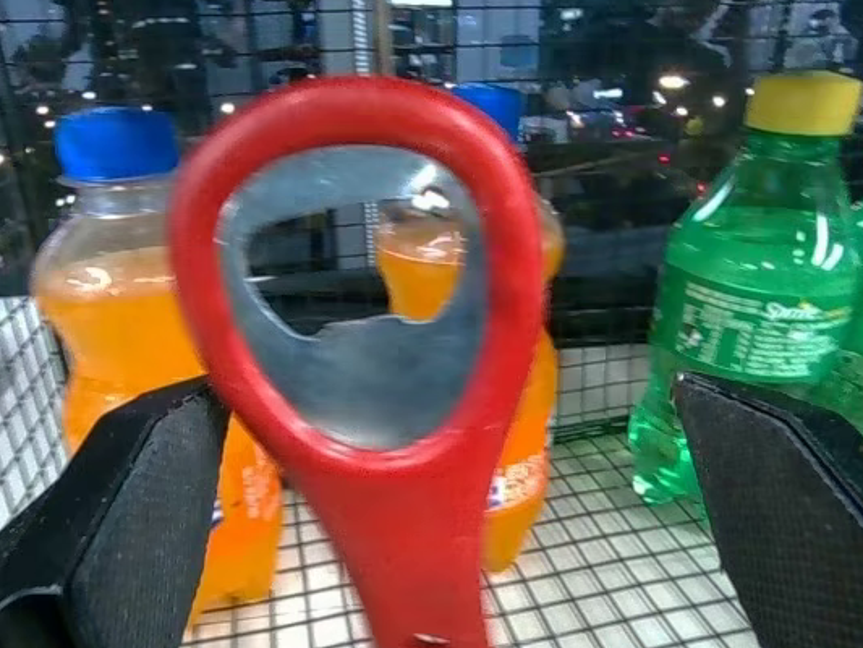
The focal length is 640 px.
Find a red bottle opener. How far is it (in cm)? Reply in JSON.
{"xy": [386, 412], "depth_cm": 8.6}
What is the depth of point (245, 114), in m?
0.074
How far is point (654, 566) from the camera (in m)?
0.238
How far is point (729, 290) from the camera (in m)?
0.212
